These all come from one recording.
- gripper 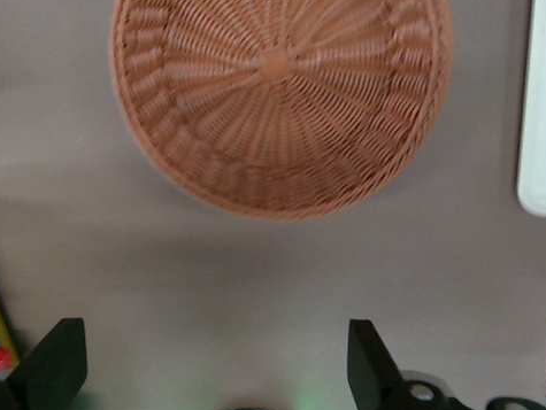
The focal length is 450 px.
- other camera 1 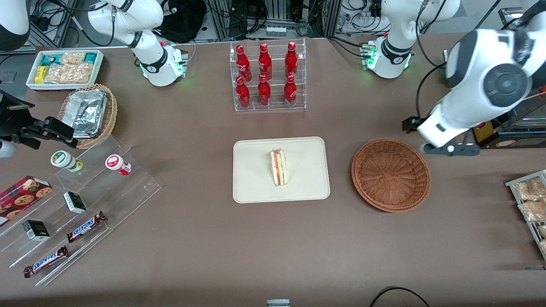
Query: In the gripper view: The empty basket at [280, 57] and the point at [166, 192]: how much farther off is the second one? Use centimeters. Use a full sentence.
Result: Along the optical axis, the point at [166, 192] is offset behind the empty basket at [280, 57] by 8.3 cm.
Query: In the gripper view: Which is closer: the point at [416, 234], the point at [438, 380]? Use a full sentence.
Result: The nearer to the camera, of the point at [416, 234] and the point at [438, 380], is the point at [416, 234].
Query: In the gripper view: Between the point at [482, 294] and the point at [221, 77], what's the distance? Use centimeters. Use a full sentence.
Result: Measured in 3D, the distance from the point at [482, 294] to the point at [221, 77] is 39.1 cm.
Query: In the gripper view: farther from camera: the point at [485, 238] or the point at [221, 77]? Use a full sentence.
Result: As for the point at [485, 238] and the point at [221, 77], the farther away is the point at [485, 238].
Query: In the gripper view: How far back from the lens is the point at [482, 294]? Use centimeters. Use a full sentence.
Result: The photo places the point at [482, 294] at a depth of 53.9 cm.
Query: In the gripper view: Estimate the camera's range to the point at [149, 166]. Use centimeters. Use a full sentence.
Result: Looking through the camera, the point at [149, 166] is about 48.5 cm away.
